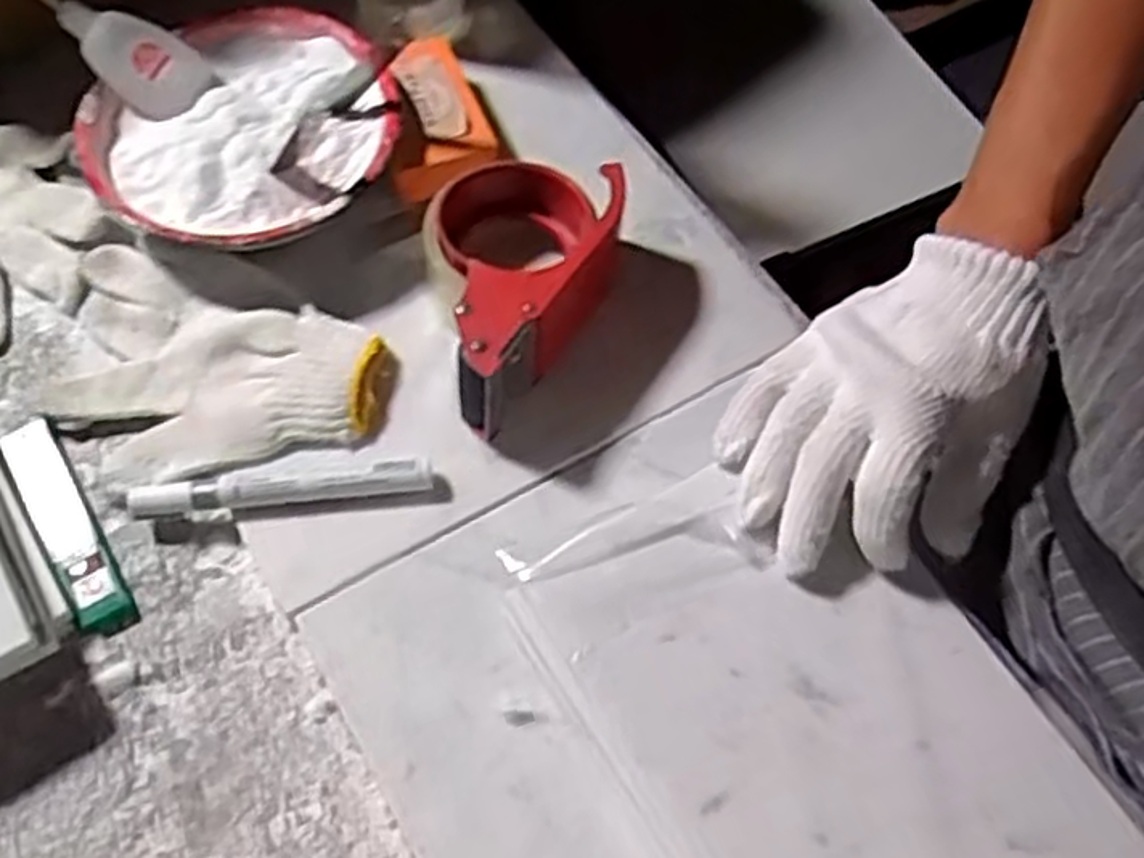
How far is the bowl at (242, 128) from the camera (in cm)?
58.3
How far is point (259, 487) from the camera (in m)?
0.51
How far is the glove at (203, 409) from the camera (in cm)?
54.0
